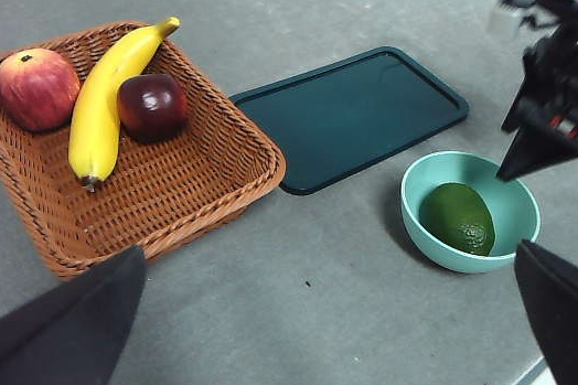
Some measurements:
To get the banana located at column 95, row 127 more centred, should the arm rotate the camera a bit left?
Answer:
yes
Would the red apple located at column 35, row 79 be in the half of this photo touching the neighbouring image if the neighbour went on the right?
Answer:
no
